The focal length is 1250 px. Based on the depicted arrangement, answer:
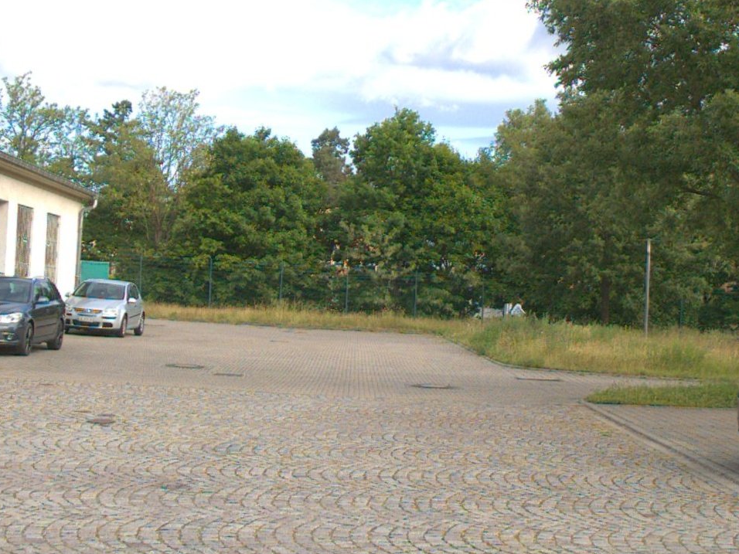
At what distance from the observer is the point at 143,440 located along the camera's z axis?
1176 cm

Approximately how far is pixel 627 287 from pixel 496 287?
13144mm

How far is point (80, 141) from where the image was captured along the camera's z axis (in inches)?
2721

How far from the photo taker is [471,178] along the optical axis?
224 feet

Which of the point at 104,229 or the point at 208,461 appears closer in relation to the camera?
the point at 208,461

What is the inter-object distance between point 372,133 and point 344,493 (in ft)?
198

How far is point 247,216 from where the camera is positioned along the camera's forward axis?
6701cm

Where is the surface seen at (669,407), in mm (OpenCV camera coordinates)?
(4227, 1756, 17657)

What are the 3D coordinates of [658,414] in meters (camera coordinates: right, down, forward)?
(3.77, 1.72, 16.34)

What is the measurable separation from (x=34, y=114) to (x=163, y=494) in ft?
200

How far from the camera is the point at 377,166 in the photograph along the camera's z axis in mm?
68536

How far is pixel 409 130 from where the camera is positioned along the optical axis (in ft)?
228

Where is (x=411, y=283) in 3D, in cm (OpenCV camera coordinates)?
(232, 35, 6895)

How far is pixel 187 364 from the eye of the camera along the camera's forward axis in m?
24.5

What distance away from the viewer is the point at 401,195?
69.1 m

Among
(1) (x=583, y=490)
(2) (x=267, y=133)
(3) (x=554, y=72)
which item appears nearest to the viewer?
(1) (x=583, y=490)

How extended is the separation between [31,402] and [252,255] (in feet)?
174

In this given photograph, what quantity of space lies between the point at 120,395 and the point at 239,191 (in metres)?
53.0

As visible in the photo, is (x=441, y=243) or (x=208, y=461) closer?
(x=208, y=461)

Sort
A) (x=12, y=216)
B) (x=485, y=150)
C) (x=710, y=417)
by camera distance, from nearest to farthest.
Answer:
(x=710, y=417)
(x=12, y=216)
(x=485, y=150)

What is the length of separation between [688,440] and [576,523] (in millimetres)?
5525

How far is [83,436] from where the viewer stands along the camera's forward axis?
1185 centimetres
